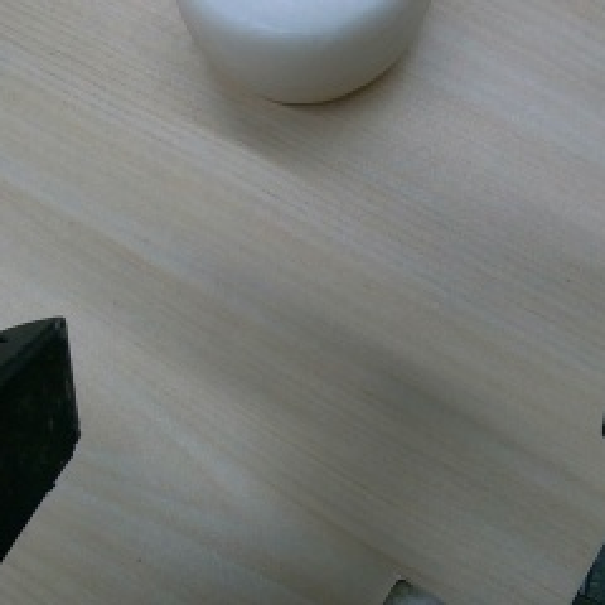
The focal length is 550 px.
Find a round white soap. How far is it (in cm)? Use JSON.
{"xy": [301, 49], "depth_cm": 12.3}
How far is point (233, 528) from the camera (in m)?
0.151
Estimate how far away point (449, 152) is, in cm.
15.0
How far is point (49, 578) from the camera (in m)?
0.155
